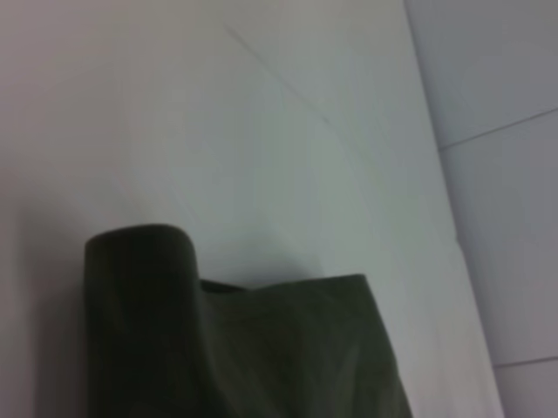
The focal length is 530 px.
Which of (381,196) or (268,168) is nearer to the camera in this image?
(268,168)

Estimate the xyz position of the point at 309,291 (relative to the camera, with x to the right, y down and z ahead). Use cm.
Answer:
(1.9, 4.1, 27.7)

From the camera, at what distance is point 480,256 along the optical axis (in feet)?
2.84

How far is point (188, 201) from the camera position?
0.28m

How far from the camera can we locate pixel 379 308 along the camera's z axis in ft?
1.56

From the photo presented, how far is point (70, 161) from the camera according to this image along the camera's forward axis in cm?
22.3

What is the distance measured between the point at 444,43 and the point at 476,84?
113 millimetres

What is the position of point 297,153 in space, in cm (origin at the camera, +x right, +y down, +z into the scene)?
(1.9, -4.7, 42.4)

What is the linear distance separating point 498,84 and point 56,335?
2.976 ft

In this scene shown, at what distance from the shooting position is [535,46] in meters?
0.91

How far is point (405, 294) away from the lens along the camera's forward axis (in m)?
0.55

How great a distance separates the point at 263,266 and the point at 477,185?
67.3 centimetres

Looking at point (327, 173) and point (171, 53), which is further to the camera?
point (327, 173)

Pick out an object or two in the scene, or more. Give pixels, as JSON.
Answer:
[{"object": "shirt", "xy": [261, 347]}]

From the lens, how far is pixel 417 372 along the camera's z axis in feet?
1.67

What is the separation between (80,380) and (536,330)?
76.1cm

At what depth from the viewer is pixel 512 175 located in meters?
0.87

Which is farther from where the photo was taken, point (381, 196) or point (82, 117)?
point (381, 196)
